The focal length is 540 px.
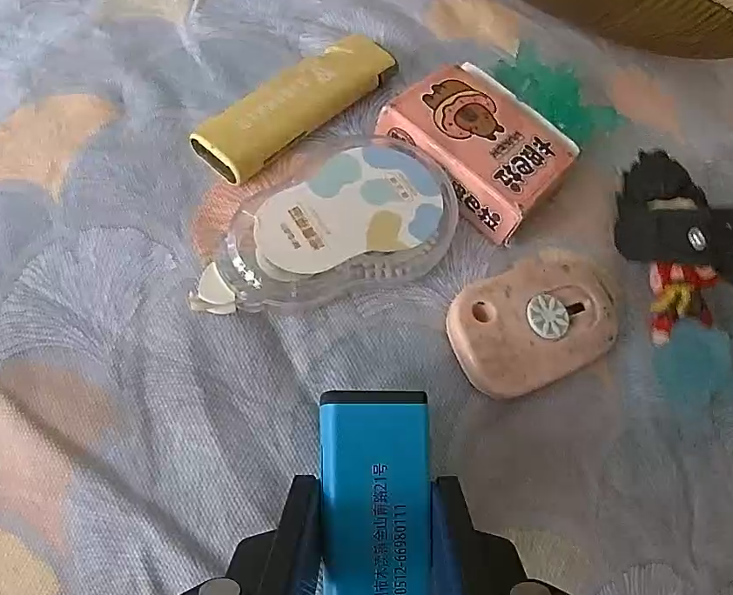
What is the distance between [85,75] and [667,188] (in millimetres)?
210

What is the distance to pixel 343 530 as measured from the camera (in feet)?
0.345

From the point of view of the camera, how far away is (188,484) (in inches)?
4.68

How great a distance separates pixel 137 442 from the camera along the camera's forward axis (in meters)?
0.121

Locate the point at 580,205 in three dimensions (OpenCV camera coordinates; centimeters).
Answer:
(7.7, -3.5, 18.3)

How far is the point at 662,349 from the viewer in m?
0.163

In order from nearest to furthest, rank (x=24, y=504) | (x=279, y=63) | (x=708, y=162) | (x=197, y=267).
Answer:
(x=24, y=504)
(x=197, y=267)
(x=279, y=63)
(x=708, y=162)

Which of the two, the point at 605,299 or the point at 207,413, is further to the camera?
the point at 605,299

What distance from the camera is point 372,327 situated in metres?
0.146

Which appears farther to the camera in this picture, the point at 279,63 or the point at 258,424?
the point at 279,63

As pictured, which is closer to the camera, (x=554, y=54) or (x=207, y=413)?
(x=207, y=413)

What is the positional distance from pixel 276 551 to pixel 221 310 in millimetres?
67

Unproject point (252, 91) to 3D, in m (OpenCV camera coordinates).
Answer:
(-0.037, -0.068, 0.165)

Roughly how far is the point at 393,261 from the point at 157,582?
102mm

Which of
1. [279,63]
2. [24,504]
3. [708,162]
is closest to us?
[24,504]

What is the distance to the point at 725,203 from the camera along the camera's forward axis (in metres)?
0.208

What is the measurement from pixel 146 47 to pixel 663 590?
0.262 m

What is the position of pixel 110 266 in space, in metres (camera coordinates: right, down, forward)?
(-0.072, -0.010, 0.139)

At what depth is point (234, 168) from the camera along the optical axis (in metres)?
0.151

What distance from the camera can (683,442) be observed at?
15.0 cm

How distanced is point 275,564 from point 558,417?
9.7cm

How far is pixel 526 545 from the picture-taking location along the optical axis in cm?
12.7
